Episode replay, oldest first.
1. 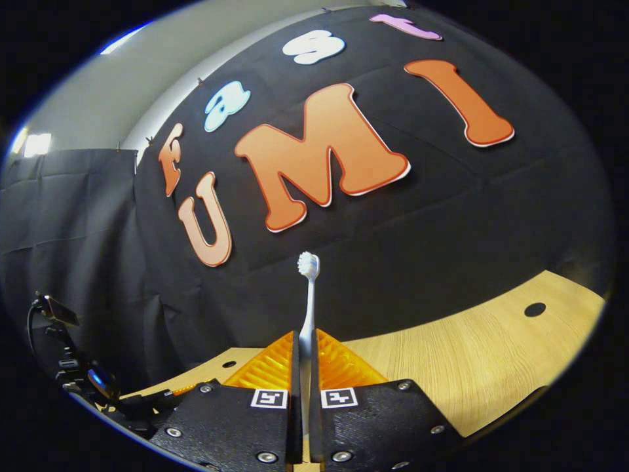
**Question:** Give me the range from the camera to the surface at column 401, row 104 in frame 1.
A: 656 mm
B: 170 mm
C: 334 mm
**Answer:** C

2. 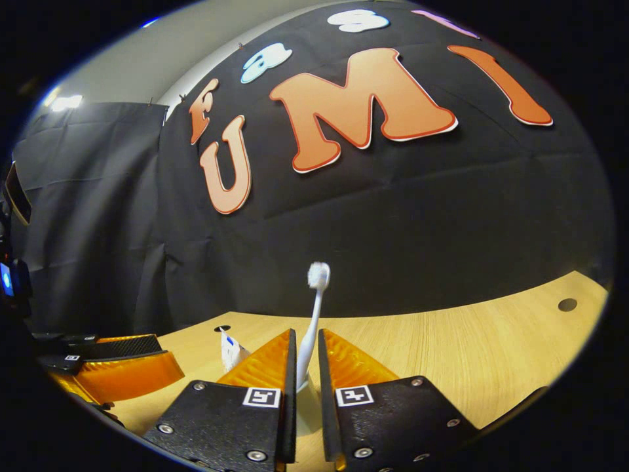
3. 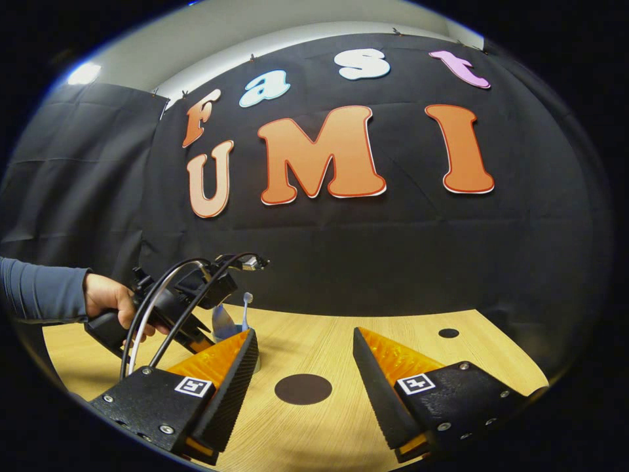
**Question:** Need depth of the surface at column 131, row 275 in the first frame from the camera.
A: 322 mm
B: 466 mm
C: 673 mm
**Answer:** C

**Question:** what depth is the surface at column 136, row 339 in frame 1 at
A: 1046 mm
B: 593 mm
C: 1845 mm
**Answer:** B

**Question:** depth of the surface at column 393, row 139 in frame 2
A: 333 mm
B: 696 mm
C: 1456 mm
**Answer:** A

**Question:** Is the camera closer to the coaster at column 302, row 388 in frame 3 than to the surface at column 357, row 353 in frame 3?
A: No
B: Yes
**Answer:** A

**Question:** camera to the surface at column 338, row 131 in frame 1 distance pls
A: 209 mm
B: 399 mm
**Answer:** B

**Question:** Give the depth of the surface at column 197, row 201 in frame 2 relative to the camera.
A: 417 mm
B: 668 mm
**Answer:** B

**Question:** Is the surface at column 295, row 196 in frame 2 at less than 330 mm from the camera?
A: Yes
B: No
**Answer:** B

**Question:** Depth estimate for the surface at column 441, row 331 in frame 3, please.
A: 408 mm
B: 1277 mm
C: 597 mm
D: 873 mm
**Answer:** A

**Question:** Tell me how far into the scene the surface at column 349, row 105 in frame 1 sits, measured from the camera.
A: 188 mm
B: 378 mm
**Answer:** B

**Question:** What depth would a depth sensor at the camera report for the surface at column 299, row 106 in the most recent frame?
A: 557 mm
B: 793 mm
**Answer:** A

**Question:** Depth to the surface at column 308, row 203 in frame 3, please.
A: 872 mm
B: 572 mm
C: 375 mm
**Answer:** B

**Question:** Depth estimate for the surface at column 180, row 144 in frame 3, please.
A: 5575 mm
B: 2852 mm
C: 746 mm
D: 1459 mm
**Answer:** C

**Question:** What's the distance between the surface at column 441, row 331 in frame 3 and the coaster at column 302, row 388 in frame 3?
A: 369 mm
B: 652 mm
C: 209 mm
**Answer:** A

